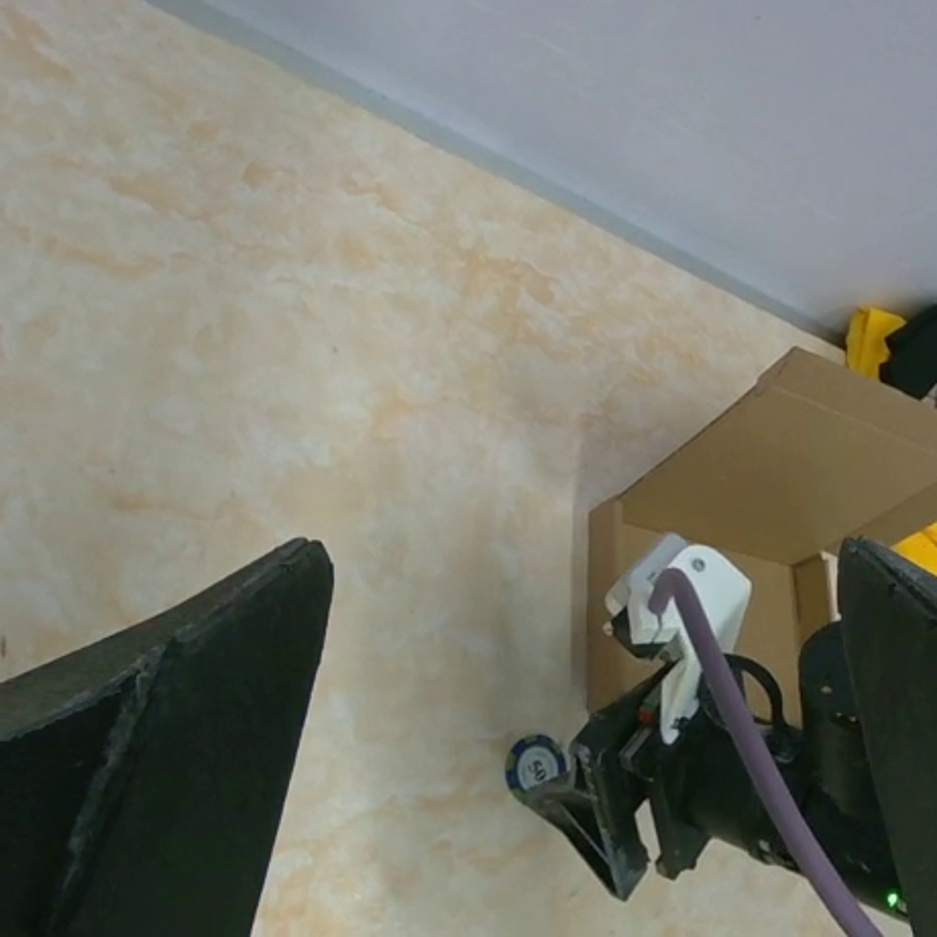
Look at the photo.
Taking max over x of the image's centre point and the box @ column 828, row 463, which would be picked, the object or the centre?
the object

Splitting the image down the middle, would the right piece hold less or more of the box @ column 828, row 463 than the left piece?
more

